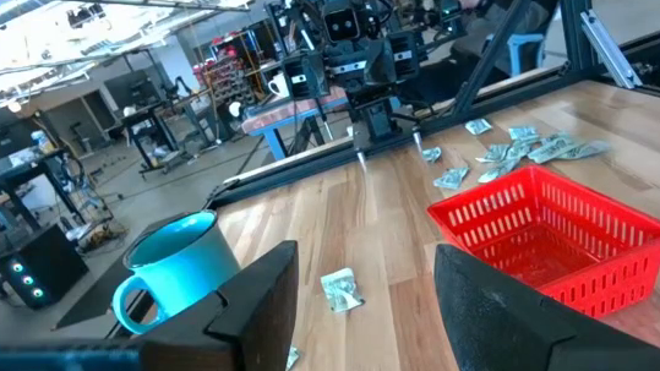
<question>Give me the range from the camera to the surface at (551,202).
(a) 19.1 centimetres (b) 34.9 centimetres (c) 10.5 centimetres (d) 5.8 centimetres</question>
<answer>b</answer>
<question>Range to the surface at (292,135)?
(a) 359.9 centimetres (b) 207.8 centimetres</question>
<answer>b</answer>
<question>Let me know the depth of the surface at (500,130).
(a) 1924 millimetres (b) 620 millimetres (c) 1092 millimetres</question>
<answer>b</answer>
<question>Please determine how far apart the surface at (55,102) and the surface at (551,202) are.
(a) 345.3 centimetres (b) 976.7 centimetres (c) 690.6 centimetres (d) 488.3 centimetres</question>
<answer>d</answer>
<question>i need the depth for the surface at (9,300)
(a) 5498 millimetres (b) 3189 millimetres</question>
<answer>b</answer>
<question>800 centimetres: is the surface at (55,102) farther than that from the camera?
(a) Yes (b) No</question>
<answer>b</answer>
